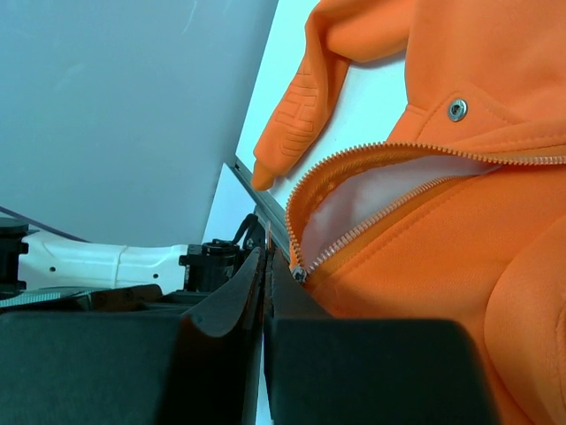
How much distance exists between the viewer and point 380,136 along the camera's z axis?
1.268 feet

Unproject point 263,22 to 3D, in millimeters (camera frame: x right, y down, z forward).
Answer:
(-39, -372, 656)

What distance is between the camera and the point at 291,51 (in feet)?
1.850

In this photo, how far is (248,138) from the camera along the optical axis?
26.84 inches

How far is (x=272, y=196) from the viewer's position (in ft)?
1.906

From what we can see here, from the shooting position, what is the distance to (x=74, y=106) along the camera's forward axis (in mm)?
594

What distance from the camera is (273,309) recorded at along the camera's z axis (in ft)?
0.266

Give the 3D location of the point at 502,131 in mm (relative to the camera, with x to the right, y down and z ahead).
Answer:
(148, -58, 230)

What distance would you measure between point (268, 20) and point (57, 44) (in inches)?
14.35

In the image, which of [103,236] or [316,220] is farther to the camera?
[103,236]

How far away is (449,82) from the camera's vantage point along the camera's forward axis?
280 millimetres

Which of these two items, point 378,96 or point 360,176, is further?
point 378,96

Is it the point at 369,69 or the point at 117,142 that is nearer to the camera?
the point at 369,69

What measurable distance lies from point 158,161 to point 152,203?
0.316 ft

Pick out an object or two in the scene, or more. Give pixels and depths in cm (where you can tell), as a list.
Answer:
- metal snap (457, 110): 26.9 cm
- slider (302, 274)

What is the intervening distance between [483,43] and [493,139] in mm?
78

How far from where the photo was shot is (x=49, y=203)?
25.69 inches

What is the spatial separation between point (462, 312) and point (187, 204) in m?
0.677
